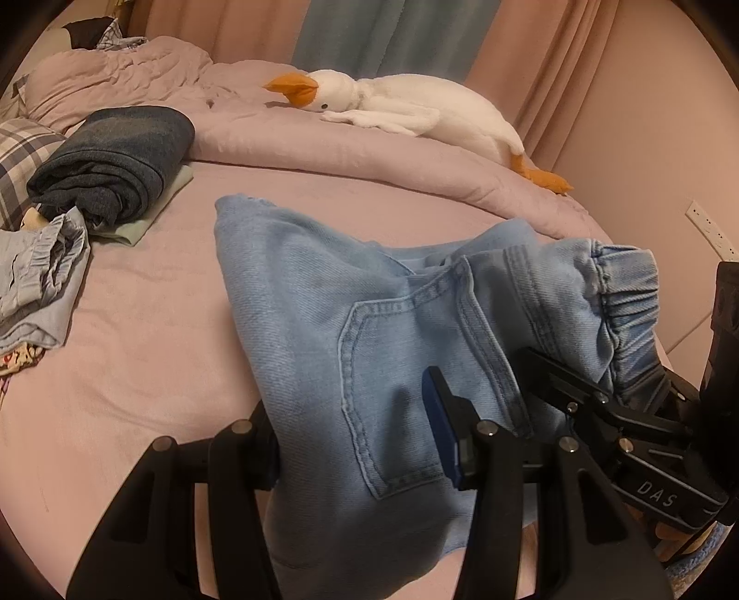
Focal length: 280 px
Q1. From this vantage point, how far off is the bed near (138, 350)? Give it in inches.
A1. 6.5

Q2. At what distance from the camera does the goose plush near (407, 106) appear? Give it in inches.
A2. 21.4

Q3. Which is the far one, the rolled duvet near (323, 153) or the pants near (333, 323)?
A3. rolled duvet

